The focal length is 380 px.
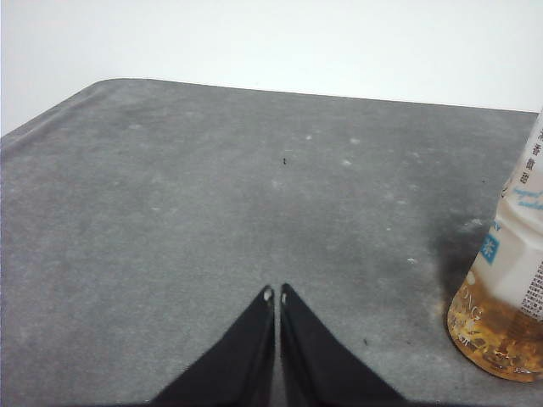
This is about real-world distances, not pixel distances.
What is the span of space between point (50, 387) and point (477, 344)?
255mm

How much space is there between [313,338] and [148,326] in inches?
8.00

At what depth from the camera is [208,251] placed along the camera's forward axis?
32.4cm

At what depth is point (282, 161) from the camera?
1.542ft

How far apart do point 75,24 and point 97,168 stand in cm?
35.3

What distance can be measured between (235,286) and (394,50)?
20.52 inches

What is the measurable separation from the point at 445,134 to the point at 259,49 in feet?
1.076

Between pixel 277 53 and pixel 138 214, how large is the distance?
1.352 ft

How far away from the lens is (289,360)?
10.0 centimetres

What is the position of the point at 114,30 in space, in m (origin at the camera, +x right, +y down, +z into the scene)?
(-0.270, -0.286, 0.639)

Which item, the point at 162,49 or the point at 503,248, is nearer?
the point at 503,248

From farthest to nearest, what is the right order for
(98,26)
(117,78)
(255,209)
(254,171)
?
(117,78) > (98,26) > (254,171) > (255,209)

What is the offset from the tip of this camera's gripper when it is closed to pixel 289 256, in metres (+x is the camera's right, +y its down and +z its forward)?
(0.009, 0.015, 0.201)

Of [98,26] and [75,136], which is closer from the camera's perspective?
[75,136]

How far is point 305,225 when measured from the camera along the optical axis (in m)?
0.363

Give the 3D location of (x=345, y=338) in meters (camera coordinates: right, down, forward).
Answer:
(0.045, 0.090, 0.259)

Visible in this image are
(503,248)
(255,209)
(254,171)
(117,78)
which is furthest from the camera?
(117,78)

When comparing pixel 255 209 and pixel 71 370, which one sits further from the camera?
pixel 255 209

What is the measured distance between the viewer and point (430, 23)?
617 millimetres

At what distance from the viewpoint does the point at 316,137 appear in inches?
21.16

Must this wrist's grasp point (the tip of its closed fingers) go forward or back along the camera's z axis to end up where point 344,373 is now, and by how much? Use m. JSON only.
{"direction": "back", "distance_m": 0.050}

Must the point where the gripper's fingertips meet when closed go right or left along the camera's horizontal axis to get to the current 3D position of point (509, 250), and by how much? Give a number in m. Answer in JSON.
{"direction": "right", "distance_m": 0.124}

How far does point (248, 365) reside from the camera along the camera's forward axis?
0.253 ft

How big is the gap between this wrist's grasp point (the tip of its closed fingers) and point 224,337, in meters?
0.036

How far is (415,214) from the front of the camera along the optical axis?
387 millimetres

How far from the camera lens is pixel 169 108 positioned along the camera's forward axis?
606 mm

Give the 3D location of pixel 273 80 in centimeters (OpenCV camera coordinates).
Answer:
(-0.8, -21.7, 67.4)
